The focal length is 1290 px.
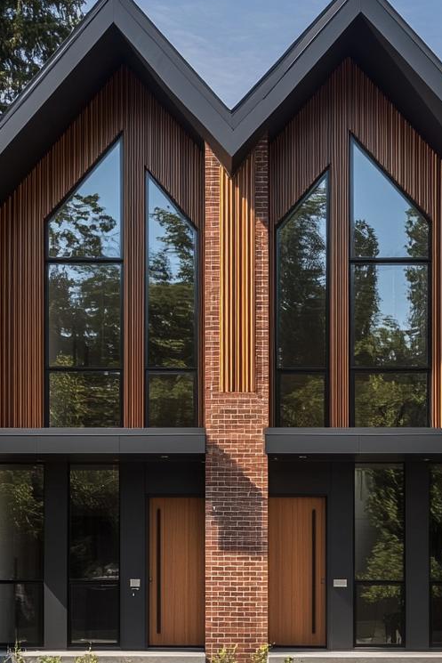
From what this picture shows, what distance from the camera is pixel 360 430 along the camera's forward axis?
17.5m

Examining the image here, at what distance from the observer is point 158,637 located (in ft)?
61.3

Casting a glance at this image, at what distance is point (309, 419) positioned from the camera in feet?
60.8

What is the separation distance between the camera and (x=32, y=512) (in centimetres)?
1883

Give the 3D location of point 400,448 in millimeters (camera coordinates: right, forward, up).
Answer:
(2433, 17465, -1575)

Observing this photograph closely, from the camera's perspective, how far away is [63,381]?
18.9 meters

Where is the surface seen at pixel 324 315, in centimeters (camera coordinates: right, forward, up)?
(150, 1863, 23)

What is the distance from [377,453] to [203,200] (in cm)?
450

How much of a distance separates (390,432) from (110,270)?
4.75m

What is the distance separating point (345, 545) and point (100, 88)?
757 centimetres

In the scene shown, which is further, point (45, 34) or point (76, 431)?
point (45, 34)

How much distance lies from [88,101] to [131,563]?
22.2ft

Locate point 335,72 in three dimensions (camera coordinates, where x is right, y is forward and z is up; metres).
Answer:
(1.70, 18.86, 3.83)

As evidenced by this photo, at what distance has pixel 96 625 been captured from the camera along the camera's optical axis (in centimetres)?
1855

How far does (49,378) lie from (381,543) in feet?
17.6

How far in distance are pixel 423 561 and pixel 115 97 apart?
8.09 m

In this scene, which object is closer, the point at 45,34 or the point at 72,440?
the point at 72,440

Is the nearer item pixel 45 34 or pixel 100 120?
pixel 100 120

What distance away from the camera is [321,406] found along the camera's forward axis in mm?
18551

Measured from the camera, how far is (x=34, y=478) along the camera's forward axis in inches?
744

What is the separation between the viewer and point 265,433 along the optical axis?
1759 cm
